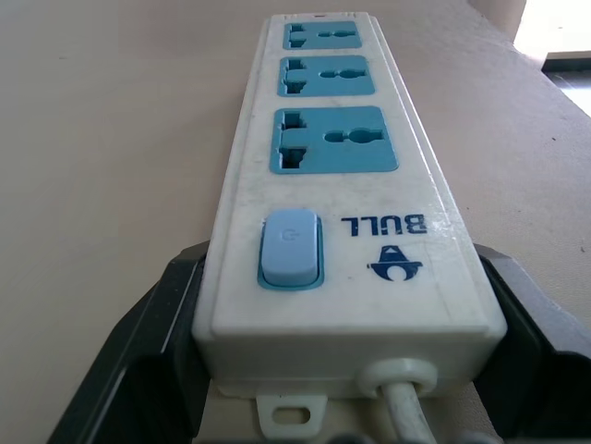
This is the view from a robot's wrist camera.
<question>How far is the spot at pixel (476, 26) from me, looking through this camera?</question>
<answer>24.1 centimetres</answer>
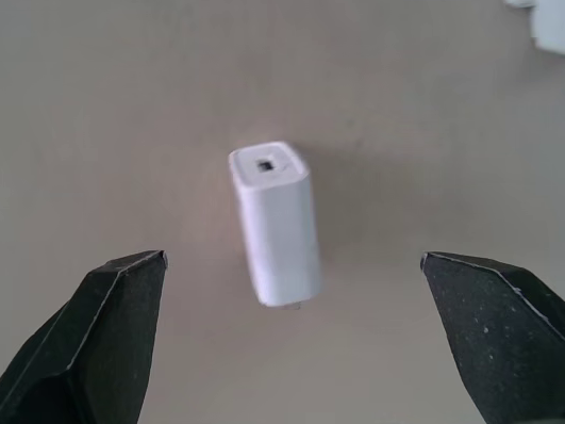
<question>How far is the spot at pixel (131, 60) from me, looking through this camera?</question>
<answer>13.0 centimetres</answer>
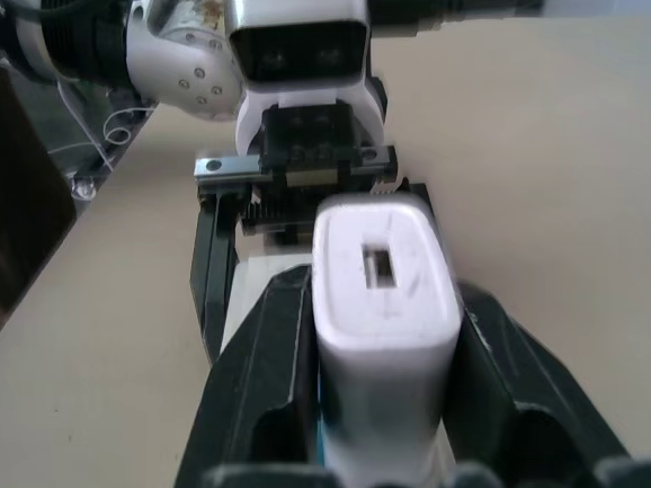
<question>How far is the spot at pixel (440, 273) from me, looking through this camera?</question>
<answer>7.7 centimetres</answer>
